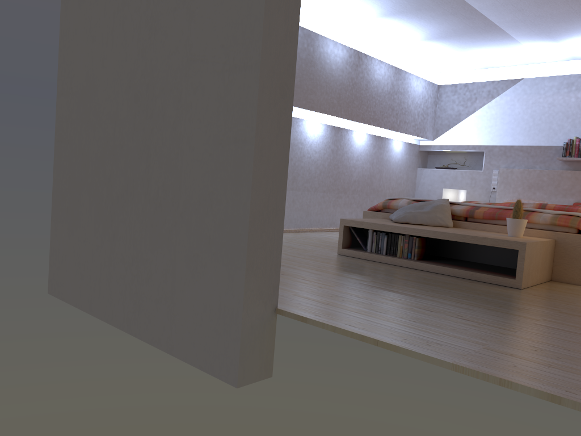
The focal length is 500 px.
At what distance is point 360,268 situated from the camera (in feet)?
11.8

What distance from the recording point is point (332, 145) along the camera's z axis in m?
6.19

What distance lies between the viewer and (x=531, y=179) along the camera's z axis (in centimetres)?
656

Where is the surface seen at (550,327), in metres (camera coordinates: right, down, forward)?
(1.20, 0.50, 2.31)

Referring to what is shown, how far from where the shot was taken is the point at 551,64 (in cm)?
650

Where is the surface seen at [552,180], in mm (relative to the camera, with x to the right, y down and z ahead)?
(3335, -479, 6394)

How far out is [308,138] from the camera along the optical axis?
586cm

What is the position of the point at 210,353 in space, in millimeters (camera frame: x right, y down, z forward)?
(-362, 614, 2282)

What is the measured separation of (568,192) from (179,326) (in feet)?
18.4

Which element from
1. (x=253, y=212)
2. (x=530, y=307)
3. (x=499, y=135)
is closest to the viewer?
(x=253, y=212)

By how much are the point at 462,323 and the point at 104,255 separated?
6.57 ft

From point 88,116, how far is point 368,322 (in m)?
2.13

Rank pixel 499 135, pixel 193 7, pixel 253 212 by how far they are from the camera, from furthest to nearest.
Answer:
pixel 499 135 → pixel 193 7 → pixel 253 212

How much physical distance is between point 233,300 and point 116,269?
1.01 m

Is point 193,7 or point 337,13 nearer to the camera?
point 193,7

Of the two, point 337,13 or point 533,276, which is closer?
point 533,276

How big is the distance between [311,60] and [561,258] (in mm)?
3187

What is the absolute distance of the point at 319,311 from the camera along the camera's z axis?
7.46 ft

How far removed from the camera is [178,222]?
2.46 meters

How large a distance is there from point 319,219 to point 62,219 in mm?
3380

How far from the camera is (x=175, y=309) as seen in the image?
247cm

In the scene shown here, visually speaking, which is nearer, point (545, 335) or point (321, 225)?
point (545, 335)

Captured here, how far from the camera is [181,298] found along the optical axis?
244cm
